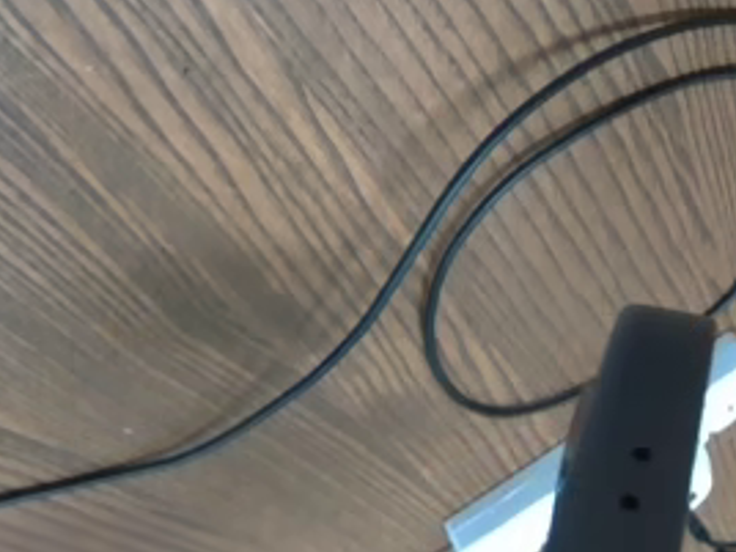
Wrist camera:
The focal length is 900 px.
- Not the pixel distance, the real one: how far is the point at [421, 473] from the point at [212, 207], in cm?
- Looks like 22.6 centimetres.
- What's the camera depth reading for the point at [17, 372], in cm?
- Approximately 33.1 centimetres.
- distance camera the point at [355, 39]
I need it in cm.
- Estimated at 28.9 centimetres.
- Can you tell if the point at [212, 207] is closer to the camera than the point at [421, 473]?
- yes
